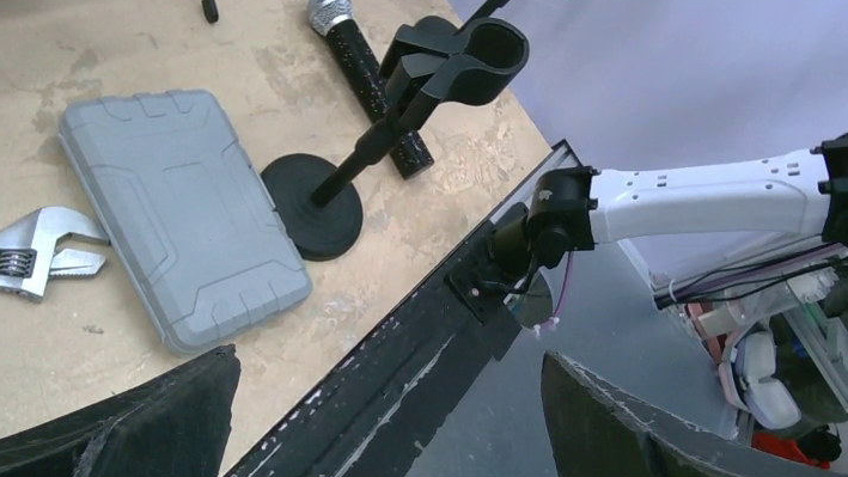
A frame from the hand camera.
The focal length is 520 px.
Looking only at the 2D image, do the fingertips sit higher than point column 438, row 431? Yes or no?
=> yes
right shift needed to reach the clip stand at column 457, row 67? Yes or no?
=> yes
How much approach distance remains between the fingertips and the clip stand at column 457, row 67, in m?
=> 0.225 m
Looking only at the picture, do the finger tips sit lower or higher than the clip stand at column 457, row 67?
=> lower
